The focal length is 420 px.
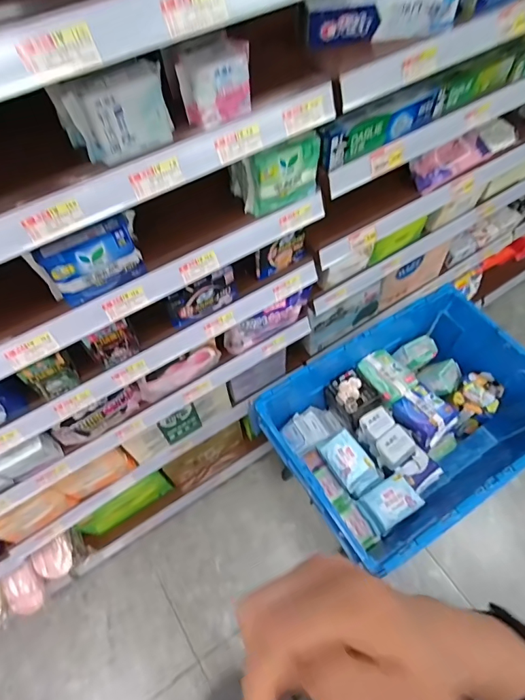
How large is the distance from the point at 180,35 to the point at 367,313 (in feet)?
3.217

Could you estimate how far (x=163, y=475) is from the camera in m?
1.298

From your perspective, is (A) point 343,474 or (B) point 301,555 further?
(B) point 301,555

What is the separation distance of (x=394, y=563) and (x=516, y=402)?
0.542m

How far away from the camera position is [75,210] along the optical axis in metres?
0.481

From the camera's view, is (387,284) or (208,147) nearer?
(208,147)

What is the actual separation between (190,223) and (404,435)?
65.9 centimetres

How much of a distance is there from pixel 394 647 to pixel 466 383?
3.156ft

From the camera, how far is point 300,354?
1303 mm

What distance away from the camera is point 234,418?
1.237m

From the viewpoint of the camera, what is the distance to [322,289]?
3.292ft

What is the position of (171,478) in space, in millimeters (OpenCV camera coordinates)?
(-293, 416, 1361)

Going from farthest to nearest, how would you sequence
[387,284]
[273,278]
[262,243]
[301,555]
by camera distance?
[301,555] → [387,284] → [273,278] → [262,243]

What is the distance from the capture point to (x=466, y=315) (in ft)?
3.474

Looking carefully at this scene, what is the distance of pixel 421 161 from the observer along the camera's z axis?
0.917 metres

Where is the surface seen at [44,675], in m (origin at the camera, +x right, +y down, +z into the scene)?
(-0.685, 1.024, 1.324)

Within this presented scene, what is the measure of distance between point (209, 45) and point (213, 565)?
1.449 m

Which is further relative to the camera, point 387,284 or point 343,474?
point 387,284

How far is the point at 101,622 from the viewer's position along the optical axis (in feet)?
4.580

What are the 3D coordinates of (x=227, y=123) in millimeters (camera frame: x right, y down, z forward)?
(-44, -282, 524)

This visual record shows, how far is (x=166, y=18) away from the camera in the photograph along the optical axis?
39.4 cm

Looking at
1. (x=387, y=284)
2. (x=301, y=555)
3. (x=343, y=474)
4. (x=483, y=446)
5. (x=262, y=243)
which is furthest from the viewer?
(x=301, y=555)

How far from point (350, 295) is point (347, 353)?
19.7 cm
